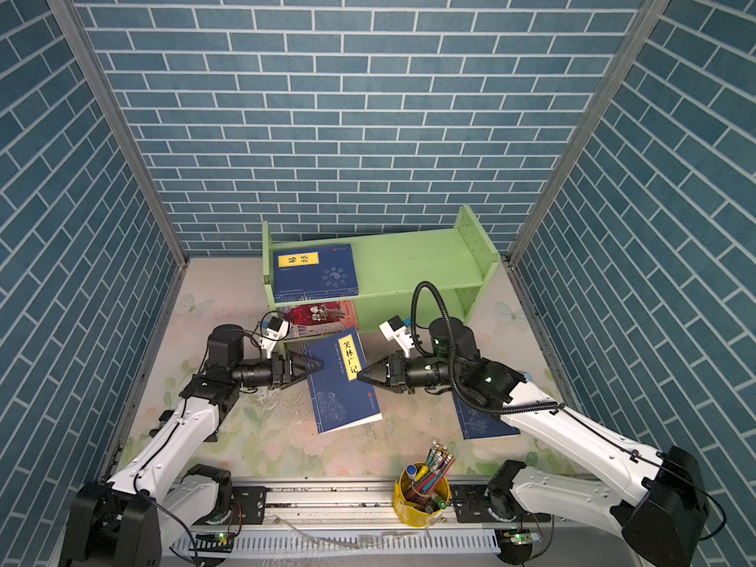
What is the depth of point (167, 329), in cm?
105.9
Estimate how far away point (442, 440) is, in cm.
85.2
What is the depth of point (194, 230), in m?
1.20
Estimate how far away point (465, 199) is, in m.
1.09
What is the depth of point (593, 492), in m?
0.52
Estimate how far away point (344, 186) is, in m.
1.06
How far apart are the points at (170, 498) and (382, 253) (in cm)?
65.6
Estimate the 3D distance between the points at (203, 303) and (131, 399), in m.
0.34
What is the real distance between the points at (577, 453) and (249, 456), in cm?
66.1
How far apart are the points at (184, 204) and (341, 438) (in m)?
0.85
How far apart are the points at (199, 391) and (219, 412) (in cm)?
5.1
